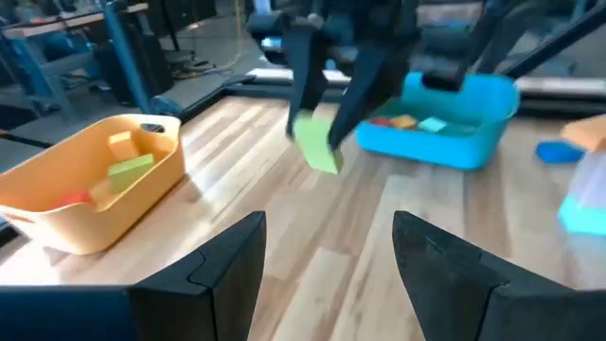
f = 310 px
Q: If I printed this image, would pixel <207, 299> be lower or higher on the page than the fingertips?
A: lower
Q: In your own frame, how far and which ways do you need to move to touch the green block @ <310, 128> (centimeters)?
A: left by 0.7cm, then up by 0.9cm, then forward by 12.9cm
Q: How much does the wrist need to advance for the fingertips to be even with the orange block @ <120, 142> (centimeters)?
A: 32.1cm
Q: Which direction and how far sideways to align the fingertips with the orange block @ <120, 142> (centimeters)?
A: left by 27.1cm
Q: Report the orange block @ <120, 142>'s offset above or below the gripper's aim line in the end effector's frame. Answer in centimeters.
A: down by 5.1cm
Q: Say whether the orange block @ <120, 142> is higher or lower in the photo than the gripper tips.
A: higher
